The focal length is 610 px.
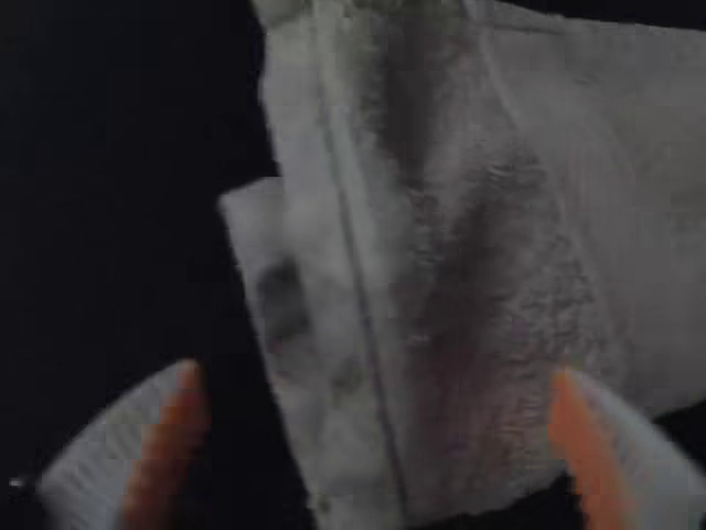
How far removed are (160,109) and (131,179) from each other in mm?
20

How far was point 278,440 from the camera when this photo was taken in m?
0.126

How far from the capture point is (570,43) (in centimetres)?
16.0

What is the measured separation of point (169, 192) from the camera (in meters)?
0.134

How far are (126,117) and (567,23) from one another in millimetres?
128

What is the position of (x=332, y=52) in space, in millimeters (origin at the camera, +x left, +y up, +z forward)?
(11, 53, 137)

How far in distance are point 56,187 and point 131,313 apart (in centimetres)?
3.9

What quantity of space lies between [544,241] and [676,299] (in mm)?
42

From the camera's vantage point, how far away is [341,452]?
12.0 centimetres

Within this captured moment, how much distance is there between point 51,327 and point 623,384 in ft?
0.453

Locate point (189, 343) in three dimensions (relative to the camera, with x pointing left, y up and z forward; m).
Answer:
(0.042, -0.015, 0.127)

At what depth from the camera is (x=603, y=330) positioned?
0.139 meters

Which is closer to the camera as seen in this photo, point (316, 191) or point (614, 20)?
point (316, 191)

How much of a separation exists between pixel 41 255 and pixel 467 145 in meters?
0.107

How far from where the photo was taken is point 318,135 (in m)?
0.133

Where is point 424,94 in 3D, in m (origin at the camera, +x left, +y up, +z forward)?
(-0.011, 0.045, 0.145)

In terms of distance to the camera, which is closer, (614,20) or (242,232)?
(242,232)

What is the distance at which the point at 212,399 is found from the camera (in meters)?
0.126

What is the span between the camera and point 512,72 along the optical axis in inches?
6.03

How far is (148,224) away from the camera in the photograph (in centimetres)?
13.1
